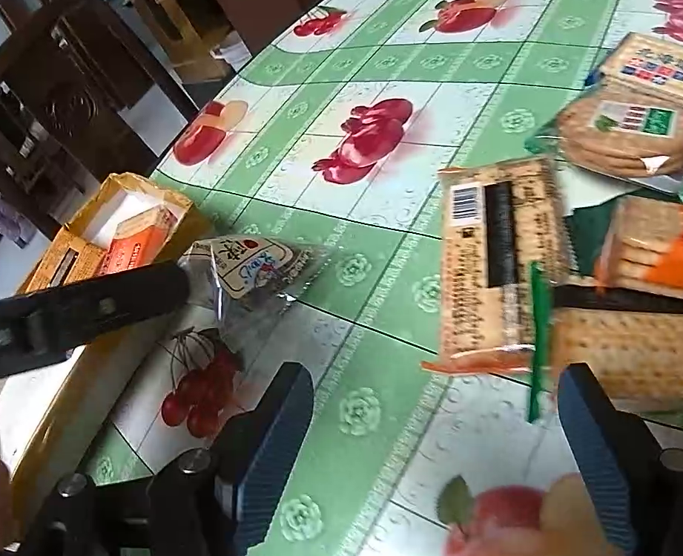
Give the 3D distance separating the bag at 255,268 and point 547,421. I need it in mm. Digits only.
162

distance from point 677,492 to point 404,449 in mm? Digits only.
135

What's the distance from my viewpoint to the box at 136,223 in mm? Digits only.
348

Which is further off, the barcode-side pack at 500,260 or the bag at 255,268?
bag

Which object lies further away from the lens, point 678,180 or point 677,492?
point 678,180

